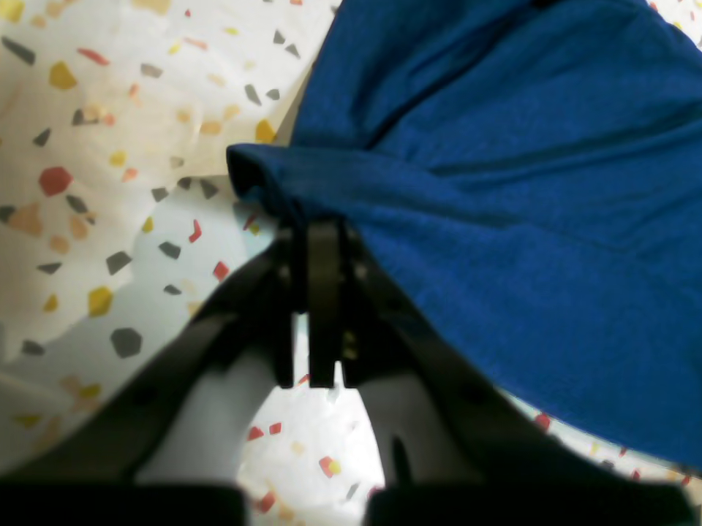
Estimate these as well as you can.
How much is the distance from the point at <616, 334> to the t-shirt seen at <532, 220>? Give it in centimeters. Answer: Roughly 9.2 centimeters
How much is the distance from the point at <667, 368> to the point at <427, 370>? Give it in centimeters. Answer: Roughly 28.7 centimeters
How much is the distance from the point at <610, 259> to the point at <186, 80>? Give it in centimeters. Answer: Roughly 27.5 centimeters
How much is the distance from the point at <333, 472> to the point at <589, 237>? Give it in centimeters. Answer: Roughly 21.2 centimeters
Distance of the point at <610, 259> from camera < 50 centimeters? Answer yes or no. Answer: Yes
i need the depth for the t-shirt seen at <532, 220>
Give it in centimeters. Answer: Roughly 25.1 centimeters
